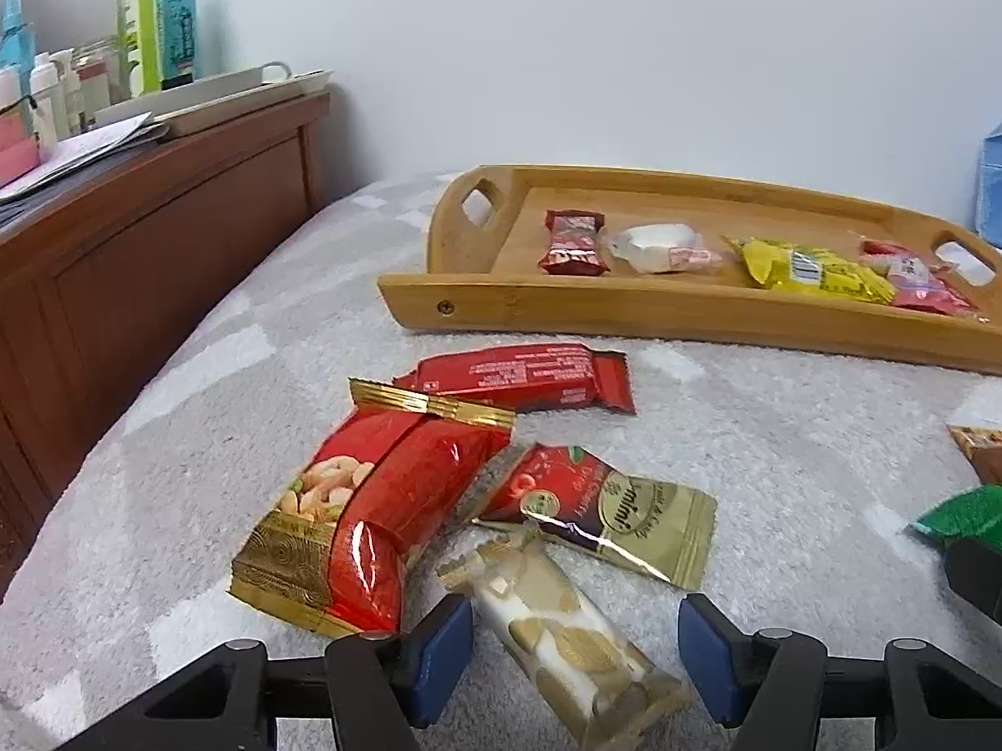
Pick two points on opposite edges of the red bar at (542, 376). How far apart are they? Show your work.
Actual span ~ 9.2 cm
Opposite edges: (404, 375), (629, 378)
Span in pixels = sqrt((629 - 404)**2 + (378 - 375)**2) = 225 px
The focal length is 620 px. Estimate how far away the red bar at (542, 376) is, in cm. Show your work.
Distance = focal length * actual span / span in pixels = 620 * 9.2 / 225 = 25.4 cm
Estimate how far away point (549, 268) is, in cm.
30.3
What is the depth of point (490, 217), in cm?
38.2
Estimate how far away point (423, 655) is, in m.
0.102
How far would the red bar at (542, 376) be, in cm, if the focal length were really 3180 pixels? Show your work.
Distance = focal length * actual span / span in pixels = 3180 * 9.2 / 225 = 130.0 cm
